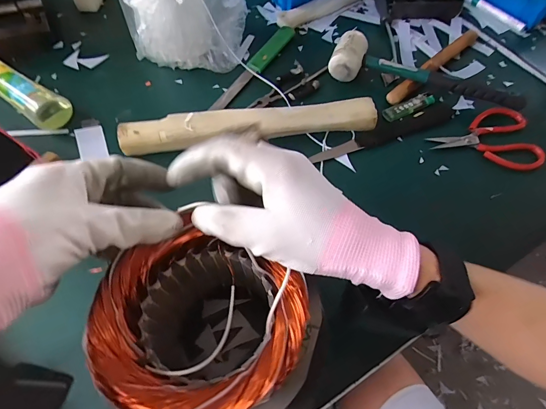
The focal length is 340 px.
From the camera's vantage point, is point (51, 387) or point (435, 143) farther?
point (435, 143)

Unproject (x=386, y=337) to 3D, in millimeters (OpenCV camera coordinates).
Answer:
(95, 110, 272)

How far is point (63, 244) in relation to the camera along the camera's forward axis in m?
0.182

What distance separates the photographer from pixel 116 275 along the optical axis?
217 millimetres

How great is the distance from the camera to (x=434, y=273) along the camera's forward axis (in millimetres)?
205

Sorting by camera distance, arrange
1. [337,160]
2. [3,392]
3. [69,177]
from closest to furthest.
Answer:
[3,392], [69,177], [337,160]

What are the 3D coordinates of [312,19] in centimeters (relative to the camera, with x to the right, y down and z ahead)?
(7.2, -33.2, 60.0)

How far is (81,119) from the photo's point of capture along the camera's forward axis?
0.487m

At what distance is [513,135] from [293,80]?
34.2cm

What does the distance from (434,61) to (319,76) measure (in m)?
0.185

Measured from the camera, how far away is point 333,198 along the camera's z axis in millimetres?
208

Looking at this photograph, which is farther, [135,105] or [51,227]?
[135,105]

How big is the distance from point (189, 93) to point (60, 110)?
16.6 cm

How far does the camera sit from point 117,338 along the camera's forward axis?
0.205 meters

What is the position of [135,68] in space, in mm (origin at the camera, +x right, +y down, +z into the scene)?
(-208, -209, 540)

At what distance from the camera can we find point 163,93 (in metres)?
0.518

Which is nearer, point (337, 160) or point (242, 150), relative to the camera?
point (242, 150)

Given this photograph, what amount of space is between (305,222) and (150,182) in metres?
0.118

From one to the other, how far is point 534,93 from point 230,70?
20.43 inches

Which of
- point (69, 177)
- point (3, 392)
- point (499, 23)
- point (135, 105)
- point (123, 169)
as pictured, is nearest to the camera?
point (3, 392)

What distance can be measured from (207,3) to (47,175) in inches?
13.93

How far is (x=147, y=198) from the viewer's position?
0.252 m

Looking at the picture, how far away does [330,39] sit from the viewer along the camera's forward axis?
57.4 centimetres
